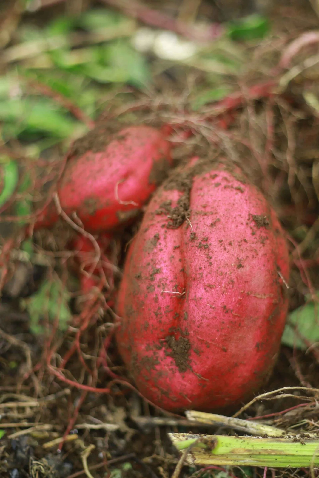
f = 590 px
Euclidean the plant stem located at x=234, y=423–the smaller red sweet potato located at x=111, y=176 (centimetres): 16.0
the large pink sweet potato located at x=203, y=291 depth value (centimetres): 31.5
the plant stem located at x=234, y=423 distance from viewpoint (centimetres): 32.3
